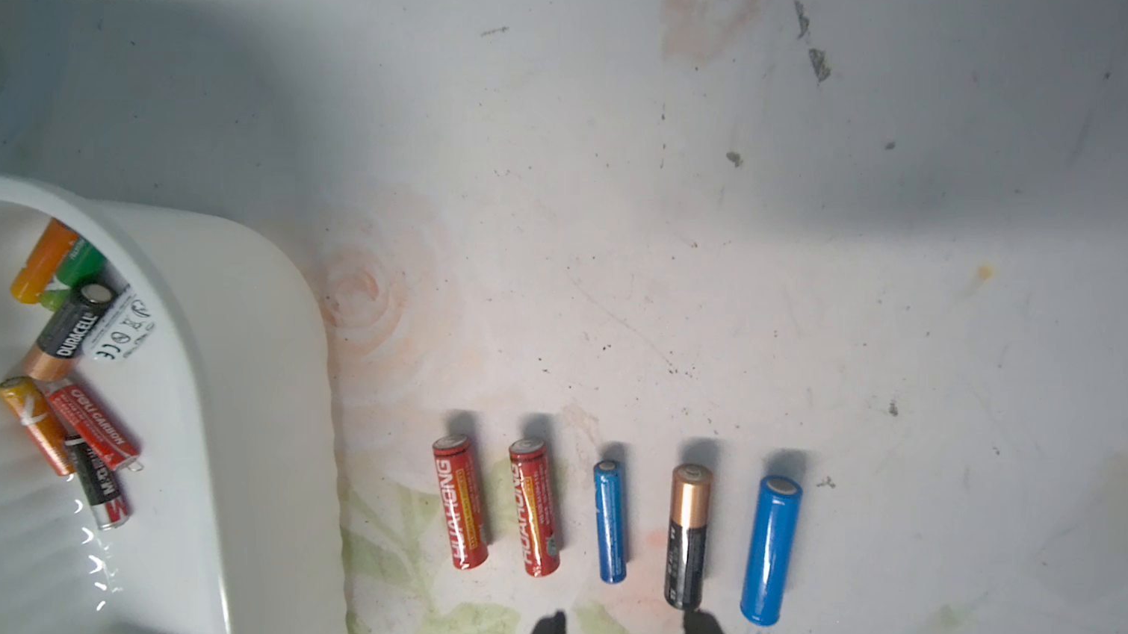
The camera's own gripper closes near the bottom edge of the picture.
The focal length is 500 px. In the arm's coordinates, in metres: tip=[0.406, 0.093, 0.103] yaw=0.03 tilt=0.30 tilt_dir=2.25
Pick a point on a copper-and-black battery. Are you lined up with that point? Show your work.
Copper-and-black battery: pixel (692, 479)
Going straight down, the gripper lands at: (656, 434)
Error right in the image ≈ 0.014 m
Error up in the image ≈ -0.010 m
Image right, in the arm's axes = (cos(yaw), sin(yaw)) = (cos(0.03), sin(0.03)) = (1.000, 0.030)
Image up, in the arm's axes = (-sin(yaw), cos(yaw)) = (-0.030, 1.000)
Move = error right * image right + error up * image up = 0.014 * (1.000, 0.030) + (-0.010) * (-0.030, 1.000) = (0.014, -0.010) m
Goal = tip + move = (0.406, 0.093) + (0.014, -0.010) = (0.420, 0.083) m
Length of the move = sqrt(0.014^2 + (-0.010)^2) = 0.017 m
Lined up (within 0.02 m)? 0.017 < 0.02, so yes
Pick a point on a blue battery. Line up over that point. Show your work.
Blue battery: pixel (778, 508)
Going straight down, the gripper lands at: (656, 434)
Error right in the image ≈ 0.042 m
Error up in the image ≈ -0.016 m
Image right, in the arm's axes = (cos(yaw), sin(yaw)) = (cos(0.03), sin(0.03)) = (1.000, 0.030)
Image up, in the arm's axes = (-sin(yaw), cos(yaw)) = (-0.030, 1.000)
Move = error right * image right + error up * image up = 0.042 * (1.000, 0.030) + (-0.016) * (-0.030, 1.000) = (0.042, -0.015) m
Goal = tip + move = (0.406, 0.093) + (0.042, -0.015) = (0.448, 0.078) m
Length of the move = sqrt(0.042^2 + (-0.015)^2) = 0.045 m
Lined up to begin with (within 0.02 m)? 0.045 >= 0.02, so no
